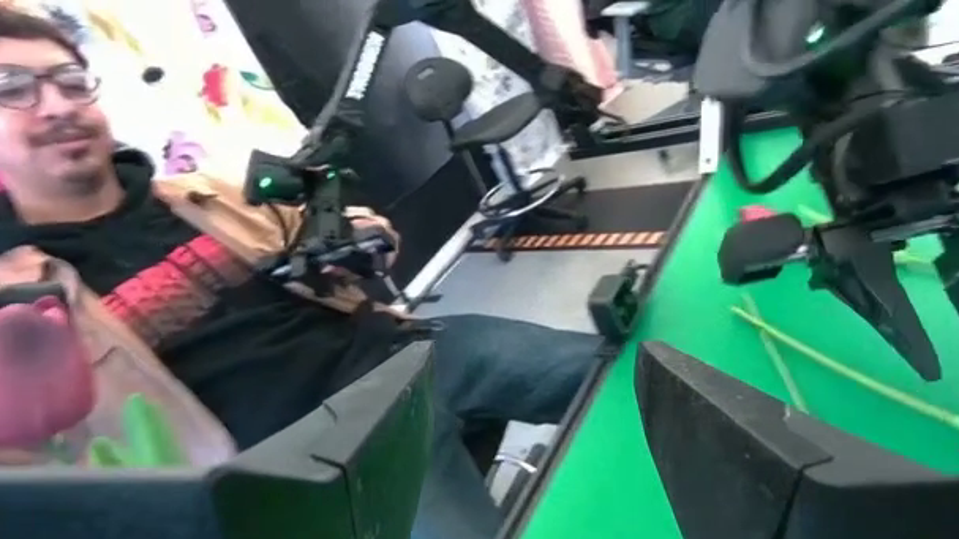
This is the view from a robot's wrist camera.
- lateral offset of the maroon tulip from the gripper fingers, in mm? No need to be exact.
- 146 mm to the left
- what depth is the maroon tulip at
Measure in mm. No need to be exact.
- 152 mm
